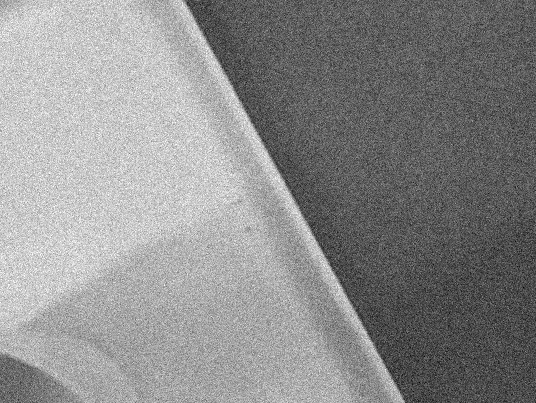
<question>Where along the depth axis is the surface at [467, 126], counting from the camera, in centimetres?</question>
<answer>22 cm</answer>
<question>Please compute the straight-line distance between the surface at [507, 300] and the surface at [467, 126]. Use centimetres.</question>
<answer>5 cm</answer>
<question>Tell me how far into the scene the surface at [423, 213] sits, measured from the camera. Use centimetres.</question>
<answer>22 cm</answer>
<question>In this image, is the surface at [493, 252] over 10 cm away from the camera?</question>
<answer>Yep</answer>
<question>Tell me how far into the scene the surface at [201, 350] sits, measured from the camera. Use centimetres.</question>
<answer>21 cm</answer>
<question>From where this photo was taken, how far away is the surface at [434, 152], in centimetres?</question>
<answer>22 cm</answer>
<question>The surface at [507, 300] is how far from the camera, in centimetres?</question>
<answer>22 cm</answer>
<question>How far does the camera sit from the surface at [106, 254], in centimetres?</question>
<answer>21 cm</answer>
